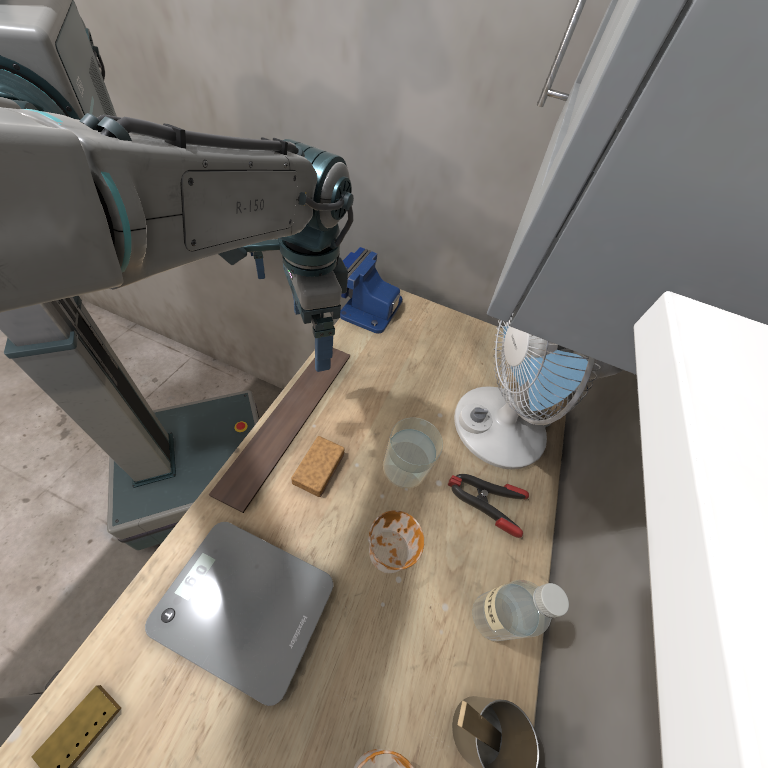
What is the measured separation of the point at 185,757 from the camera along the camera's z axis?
0.441 metres

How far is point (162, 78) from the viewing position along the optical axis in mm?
946

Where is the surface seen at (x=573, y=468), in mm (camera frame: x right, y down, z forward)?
(381, 170, 722)

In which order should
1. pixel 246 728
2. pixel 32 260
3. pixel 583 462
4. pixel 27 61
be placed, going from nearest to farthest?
pixel 32 260 → pixel 27 61 → pixel 246 728 → pixel 583 462

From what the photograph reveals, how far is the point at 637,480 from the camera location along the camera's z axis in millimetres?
515

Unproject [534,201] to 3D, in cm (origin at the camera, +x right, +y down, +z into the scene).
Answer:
(11.9, -14.4, 28.4)

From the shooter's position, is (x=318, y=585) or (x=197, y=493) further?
(x=197, y=493)

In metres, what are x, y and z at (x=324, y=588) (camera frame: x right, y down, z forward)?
(-0.092, 0.317, 0.557)

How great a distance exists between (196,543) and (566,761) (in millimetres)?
579

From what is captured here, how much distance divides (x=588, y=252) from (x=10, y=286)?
286 millimetres

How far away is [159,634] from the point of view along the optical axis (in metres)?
0.495

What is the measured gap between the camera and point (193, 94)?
94.4 centimetres

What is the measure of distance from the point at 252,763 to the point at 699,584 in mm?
607

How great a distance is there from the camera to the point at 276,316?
145.8 centimetres

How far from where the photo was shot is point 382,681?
513mm

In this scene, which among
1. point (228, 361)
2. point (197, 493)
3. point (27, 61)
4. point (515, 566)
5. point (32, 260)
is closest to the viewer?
point (32, 260)

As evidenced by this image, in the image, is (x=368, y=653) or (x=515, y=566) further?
(x=515, y=566)

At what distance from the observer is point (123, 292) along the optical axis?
5.890 ft

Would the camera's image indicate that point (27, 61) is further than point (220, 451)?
No

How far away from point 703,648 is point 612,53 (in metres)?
0.226

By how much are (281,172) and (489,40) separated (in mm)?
661

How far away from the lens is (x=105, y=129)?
0.548 ft

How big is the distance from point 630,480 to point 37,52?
91.1cm
